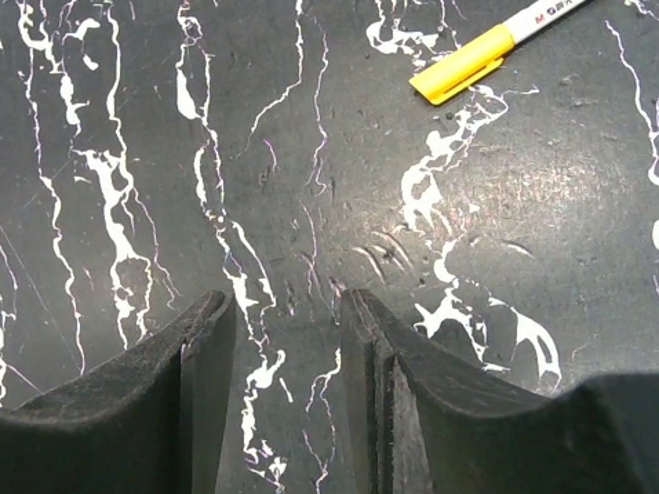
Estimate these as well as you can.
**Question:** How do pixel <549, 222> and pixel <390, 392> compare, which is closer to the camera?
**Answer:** pixel <390, 392>

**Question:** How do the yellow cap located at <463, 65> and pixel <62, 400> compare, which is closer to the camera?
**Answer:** pixel <62, 400>

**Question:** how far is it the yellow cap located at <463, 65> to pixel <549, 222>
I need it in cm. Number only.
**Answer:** 7.1

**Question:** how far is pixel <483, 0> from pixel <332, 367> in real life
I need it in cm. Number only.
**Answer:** 16.8

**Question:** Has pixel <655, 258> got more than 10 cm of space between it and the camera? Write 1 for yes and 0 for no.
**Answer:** 1

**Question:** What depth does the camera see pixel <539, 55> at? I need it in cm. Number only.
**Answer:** 22.0

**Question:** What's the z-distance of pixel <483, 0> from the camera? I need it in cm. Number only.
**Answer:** 22.7

